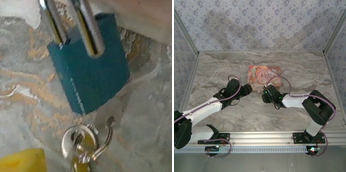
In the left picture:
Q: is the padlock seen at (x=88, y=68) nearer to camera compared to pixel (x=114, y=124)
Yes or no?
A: Yes.
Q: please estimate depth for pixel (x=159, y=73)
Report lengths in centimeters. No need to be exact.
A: Approximately 11cm.
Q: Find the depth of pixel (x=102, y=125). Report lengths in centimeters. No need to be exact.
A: Approximately 11cm.
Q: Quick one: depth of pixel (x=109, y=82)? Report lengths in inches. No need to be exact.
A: Approximately 4in.
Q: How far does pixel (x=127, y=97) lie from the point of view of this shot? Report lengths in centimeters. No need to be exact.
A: Approximately 11cm.
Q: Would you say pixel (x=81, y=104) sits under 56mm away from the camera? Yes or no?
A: No.
